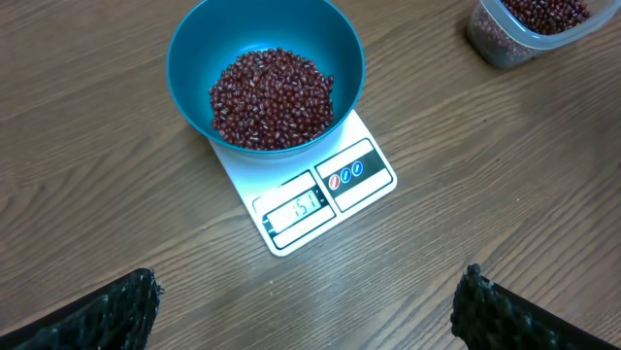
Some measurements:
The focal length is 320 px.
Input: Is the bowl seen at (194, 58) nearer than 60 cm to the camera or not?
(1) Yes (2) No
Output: (1) Yes
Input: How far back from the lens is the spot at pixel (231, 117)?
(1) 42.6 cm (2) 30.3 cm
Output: (2) 30.3 cm
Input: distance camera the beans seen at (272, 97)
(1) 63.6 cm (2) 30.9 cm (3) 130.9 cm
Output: (2) 30.9 cm
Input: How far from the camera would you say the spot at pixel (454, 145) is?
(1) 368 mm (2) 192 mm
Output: (1) 368 mm
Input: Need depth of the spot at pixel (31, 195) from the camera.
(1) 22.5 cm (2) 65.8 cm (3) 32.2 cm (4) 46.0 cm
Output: (3) 32.2 cm
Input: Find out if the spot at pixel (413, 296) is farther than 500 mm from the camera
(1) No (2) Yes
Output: (1) No
